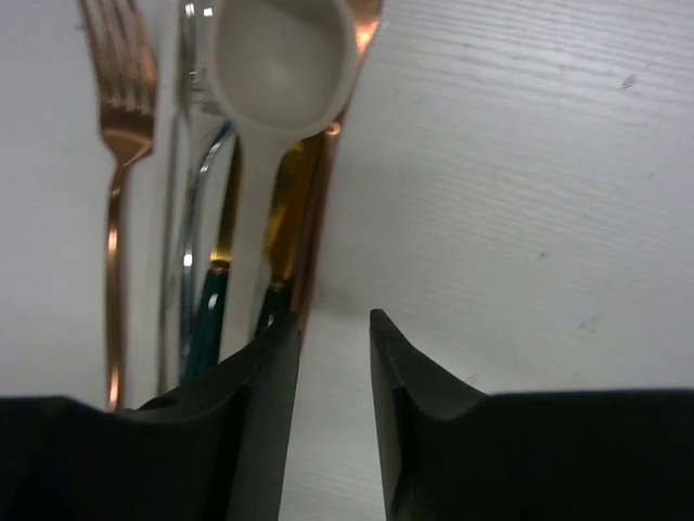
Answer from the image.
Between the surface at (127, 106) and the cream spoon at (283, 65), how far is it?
Roughly 6.9 centimeters.

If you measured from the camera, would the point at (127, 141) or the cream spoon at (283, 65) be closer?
The cream spoon.

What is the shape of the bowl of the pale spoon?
The bowl is rounded.

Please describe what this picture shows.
The picture shows an assortment of cutlery lying on a pale surface, viewed from above the dark jaws of a gripper.

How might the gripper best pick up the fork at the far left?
By closing across its slender handle.

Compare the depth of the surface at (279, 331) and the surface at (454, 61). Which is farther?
The surface at (454, 61).

